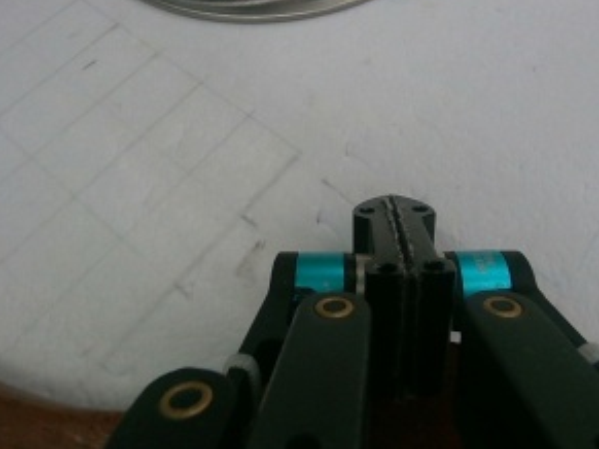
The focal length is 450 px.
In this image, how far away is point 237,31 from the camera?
0.143 m

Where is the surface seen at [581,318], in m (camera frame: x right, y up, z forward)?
(0.067, -0.022, 0.099)

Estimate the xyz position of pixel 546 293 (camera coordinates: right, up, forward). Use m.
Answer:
(0.060, -0.017, 0.102)

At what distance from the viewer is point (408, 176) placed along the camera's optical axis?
118 millimetres

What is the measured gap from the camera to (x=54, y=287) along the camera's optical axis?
0.116m

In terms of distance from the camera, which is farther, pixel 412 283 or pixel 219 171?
pixel 219 171

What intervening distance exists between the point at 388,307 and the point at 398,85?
0.264ft

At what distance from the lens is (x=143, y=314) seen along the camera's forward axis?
0.111 meters

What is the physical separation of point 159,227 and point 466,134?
8.6cm

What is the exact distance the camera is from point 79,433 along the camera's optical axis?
0.284ft

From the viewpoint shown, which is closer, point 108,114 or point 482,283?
point 482,283

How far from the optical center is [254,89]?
0.439ft

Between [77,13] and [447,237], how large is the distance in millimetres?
138

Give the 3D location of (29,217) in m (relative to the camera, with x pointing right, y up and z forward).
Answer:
(-0.070, 0.002, 0.124)

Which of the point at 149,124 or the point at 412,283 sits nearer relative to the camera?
the point at 412,283

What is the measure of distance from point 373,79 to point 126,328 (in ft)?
0.311

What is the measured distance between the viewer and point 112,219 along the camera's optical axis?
0.400 ft

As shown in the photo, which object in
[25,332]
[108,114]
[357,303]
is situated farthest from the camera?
[108,114]

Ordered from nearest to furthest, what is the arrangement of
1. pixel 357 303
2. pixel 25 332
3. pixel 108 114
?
1. pixel 357 303
2. pixel 25 332
3. pixel 108 114

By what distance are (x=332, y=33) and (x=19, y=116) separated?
3.77 inches

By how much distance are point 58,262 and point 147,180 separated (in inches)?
1.17

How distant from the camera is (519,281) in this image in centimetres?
7.4

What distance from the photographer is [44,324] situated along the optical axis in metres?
0.113
